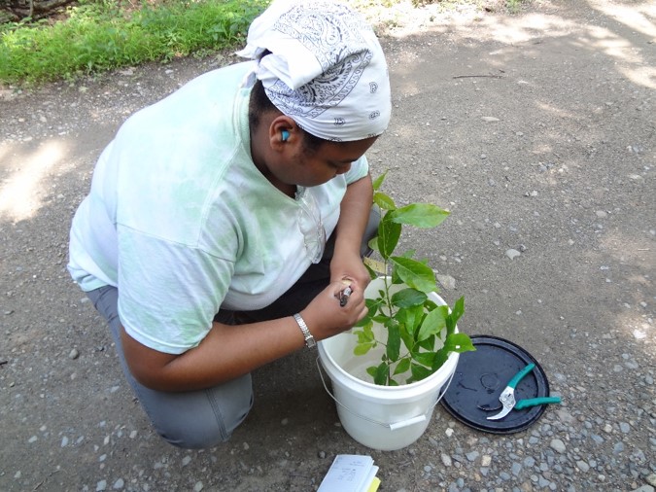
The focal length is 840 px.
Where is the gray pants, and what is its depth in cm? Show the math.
Location: (229, 396)
Edges: (151, 419), (378, 218)
Size in pixels = √((378 - 151)² + (419 - 218)²) = 303 px
Physical size ≈ 67.3 cm
Depth = focal length × physical size / size in pixels = 840 × 67.3 / 303 = 186.6 cm
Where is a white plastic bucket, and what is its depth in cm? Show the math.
Location: (380, 402)
Edges: (322, 341), (423, 431)
Size in pixels = √((423 - 322)² + (431 - 341)²) = 135 px
Physical size ≈ 30.1 cm
Depth = focal length × physical size / size in pixels = 840 × 30.1 / 135 = 187.3 cm
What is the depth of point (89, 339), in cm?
230.6
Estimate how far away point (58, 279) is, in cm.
250.1
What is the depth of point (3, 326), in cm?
235.0
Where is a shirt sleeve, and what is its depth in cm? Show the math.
Location: (168, 291)
Edges: (123, 228), (200, 340)
Size in pixels = √((200 - 123)² + (340 - 228)²) = 136 px
Physical size ≈ 25.7 cm
Depth = focal length × physical size / size in pixels = 840 × 25.7 / 136 = 158.7 cm
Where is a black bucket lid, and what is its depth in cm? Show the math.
Location: (491, 383)
Edges: (442, 399), (545, 374)
Size in pixels = √((545 - 442)² + (399 - 374)²) = 106 px
Physical size ≈ 27.0 cm
Depth = focal length × physical size / size in pixels = 840 × 27.0 / 106 = 214.0 cm
